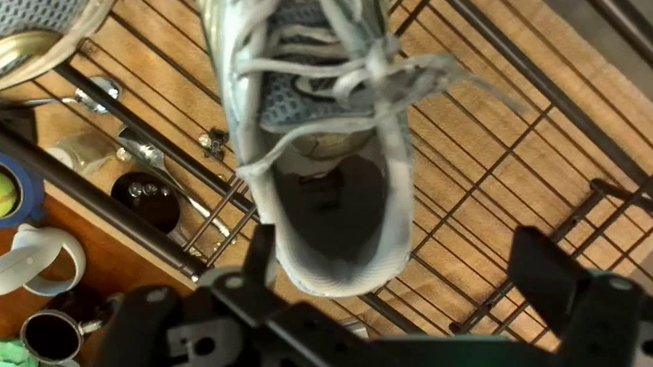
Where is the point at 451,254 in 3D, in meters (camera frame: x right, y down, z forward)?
(0.178, 0.101, 0.625)

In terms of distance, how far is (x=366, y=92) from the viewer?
16.3 cm

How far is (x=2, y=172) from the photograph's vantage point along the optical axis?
1.730 ft

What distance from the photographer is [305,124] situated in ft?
0.537

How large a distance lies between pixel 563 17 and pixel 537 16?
0.108 feet

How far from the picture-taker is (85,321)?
54.9 centimetres

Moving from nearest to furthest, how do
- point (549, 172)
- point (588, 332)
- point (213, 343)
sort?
1. point (588, 332)
2. point (213, 343)
3. point (549, 172)

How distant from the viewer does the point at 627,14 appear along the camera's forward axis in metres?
0.260

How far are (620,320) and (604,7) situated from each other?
0.232 m

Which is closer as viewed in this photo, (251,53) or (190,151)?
(251,53)

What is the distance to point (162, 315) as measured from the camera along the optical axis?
0.320 ft

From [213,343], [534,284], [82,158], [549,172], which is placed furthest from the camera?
[549,172]

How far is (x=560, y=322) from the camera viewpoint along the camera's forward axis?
13.0cm

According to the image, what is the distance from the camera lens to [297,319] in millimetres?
91

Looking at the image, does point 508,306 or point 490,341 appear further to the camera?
point 508,306

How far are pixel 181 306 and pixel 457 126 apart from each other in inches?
20.44

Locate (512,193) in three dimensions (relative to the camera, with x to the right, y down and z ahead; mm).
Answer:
(252, 14, 600)

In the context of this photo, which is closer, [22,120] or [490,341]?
[490,341]

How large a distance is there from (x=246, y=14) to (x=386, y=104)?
0.060 m

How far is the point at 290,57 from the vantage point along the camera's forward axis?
16.3 centimetres

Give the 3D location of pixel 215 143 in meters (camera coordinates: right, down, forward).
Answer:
(-0.142, -0.051, 0.552)

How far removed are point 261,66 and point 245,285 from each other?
3.23 inches

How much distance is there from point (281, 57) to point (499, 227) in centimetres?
53.0
